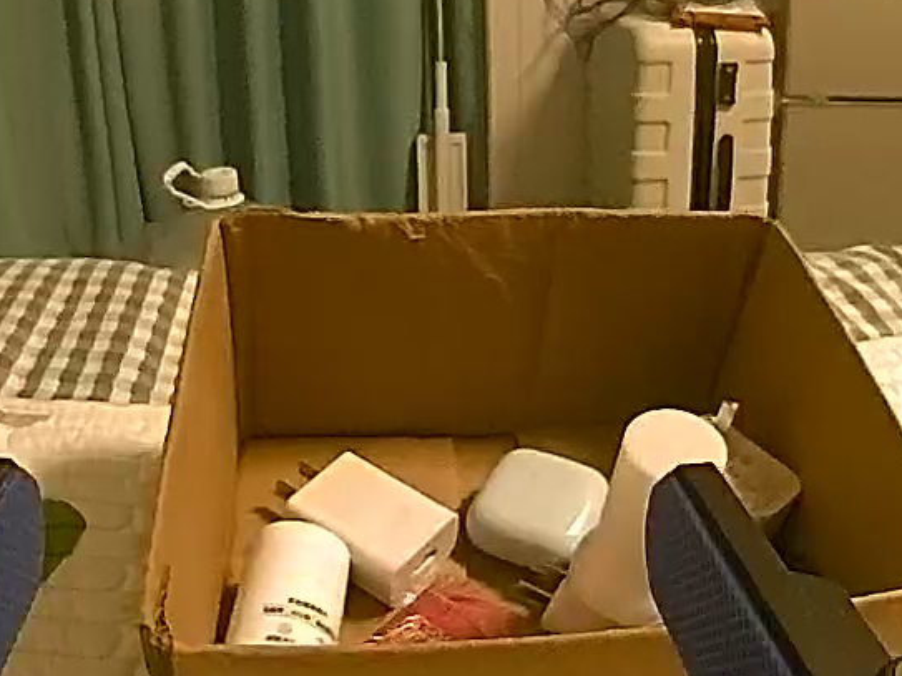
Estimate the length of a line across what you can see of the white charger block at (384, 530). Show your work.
Actual size: about 5.7 cm
Endpoints: (313, 476), (436, 570)
Size in pixels = sqrt((436 - 313)^2 + (570 - 476)^2) = 155 px
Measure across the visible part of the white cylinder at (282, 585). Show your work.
Actual size: about 3.4 cm
Endpoints: (242, 577), (345, 599)
Size in pixels = sqrt((345 - 242)^2 + (599 - 577)^2) = 105 px
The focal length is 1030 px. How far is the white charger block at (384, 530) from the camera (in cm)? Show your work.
Depth = focal length * actual size / size in pixels = 1030 * 5.7 / 155 = 37.9 cm
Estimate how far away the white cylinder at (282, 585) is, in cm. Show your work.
Depth = focal length * actual size / size in pixels = 1030 * 3.4 / 105 = 33.4 cm
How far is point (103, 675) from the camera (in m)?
0.317
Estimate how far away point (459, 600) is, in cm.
33.8
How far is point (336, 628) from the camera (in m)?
0.313
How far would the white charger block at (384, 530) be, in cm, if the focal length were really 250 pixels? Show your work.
Depth = focal length * actual size / size in pixels = 250 * 5.7 / 155 = 9.2 cm
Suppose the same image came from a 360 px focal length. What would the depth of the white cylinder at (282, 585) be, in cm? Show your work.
Depth = focal length * actual size / size in pixels = 360 * 3.4 / 105 = 11.7 cm
